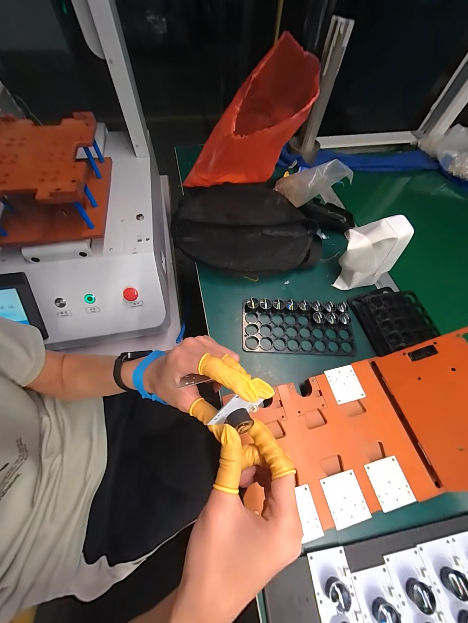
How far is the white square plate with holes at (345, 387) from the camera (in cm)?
32.8
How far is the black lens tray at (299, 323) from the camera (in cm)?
39.4
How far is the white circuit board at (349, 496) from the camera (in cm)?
26.4
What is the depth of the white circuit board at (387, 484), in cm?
27.2
